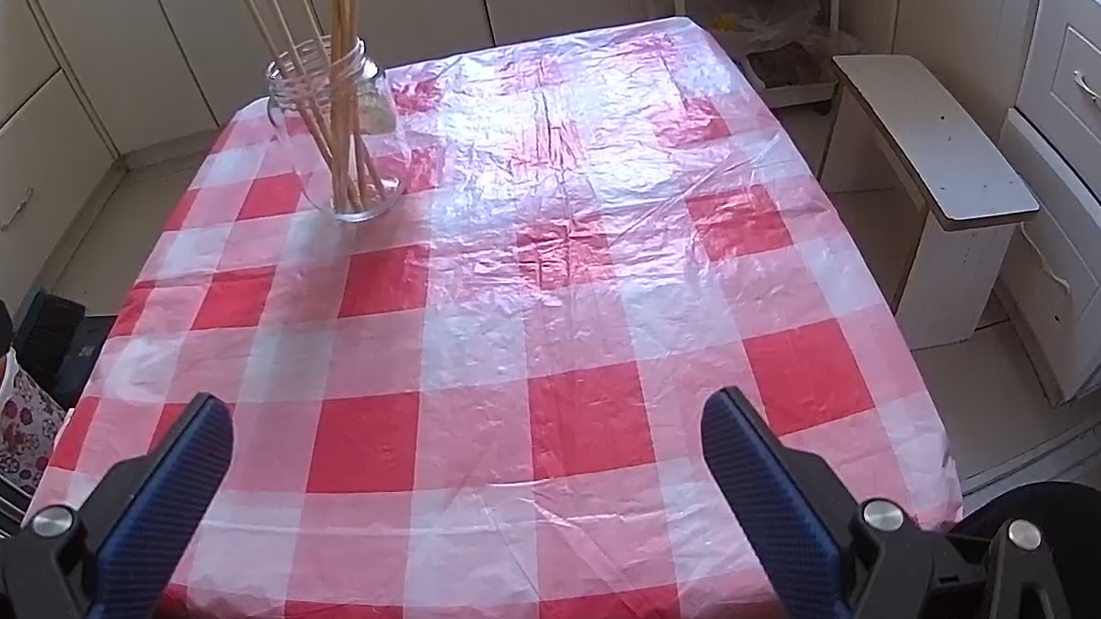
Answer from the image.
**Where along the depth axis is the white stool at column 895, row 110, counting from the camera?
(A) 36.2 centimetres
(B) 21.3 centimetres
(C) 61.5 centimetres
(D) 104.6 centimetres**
(C) 61.5 centimetres

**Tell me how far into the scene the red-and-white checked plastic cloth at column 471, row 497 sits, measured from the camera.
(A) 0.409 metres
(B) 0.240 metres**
(B) 0.240 metres

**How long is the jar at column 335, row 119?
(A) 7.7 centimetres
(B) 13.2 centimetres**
(B) 13.2 centimetres

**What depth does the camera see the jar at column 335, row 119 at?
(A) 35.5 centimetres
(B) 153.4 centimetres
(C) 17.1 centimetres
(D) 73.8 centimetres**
(A) 35.5 centimetres

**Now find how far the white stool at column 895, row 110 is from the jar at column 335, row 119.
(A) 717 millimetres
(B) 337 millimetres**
(A) 717 millimetres

